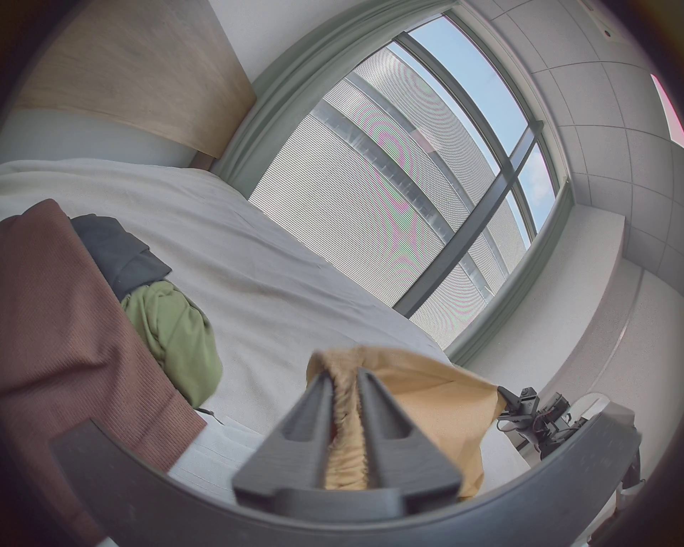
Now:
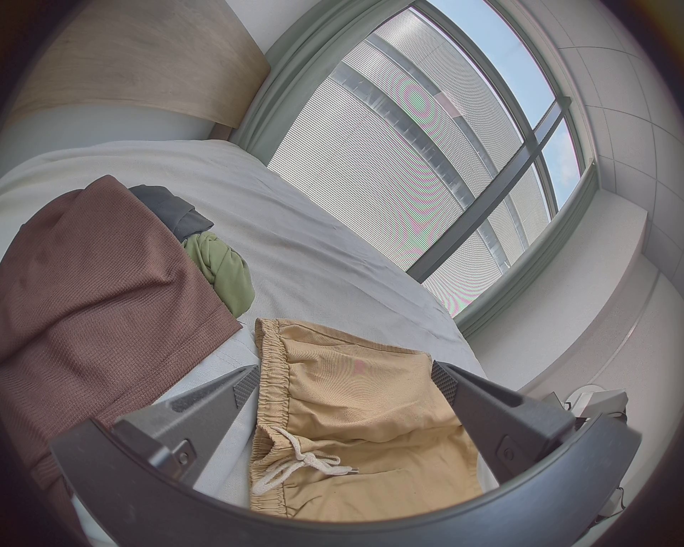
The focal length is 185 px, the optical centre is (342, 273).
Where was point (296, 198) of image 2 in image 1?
[277, 235]
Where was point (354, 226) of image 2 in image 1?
[337, 264]
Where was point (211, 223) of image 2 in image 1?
[168, 269]
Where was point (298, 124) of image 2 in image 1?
[280, 159]
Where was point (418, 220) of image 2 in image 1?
[401, 256]
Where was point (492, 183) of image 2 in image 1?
[471, 215]
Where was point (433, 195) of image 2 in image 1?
[415, 229]
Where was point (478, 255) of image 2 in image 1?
[462, 287]
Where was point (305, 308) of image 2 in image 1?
[290, 377]
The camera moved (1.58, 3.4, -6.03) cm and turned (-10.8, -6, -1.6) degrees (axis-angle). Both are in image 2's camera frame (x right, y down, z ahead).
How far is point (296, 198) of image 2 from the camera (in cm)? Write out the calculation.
Same point in image 1: (277, 235)
Lens distortion: small
Corrected for the turn = (277, 235) rotated by (10.8, 6, 1.6) degrees = (297, 197)
Shift in x = 297 - 296 = 1 px, too small to triangulate
Estimated depth ≈ 81.9 cm
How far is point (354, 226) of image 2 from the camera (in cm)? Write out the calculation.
Same point in image 1: (337, 264)
Lens distortion: small
Corrected for the turn = (337, 264) rotated by (10.8, 6, 1.6) degrees = (357, 228)
Shift in x = 357 - 354 = 3 px, too small to triangulate
Estimated depth ≈ 126.7 cm
